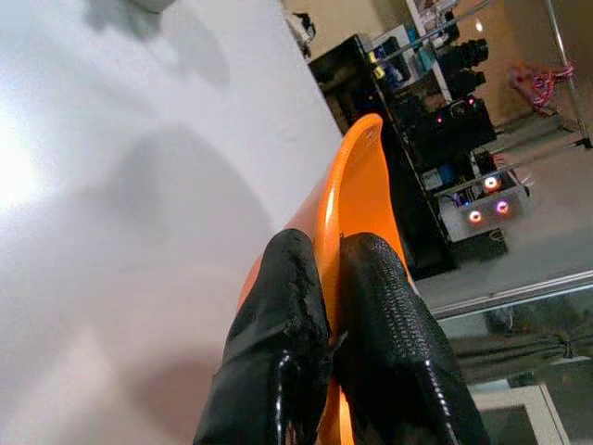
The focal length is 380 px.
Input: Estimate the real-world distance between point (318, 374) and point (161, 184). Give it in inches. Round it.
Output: 8
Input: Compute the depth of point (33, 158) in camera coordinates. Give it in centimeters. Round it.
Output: 17
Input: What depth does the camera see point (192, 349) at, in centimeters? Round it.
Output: 21
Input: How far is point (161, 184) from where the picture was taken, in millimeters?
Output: 243
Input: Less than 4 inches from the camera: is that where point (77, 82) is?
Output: no
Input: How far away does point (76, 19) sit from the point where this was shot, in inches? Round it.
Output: 9
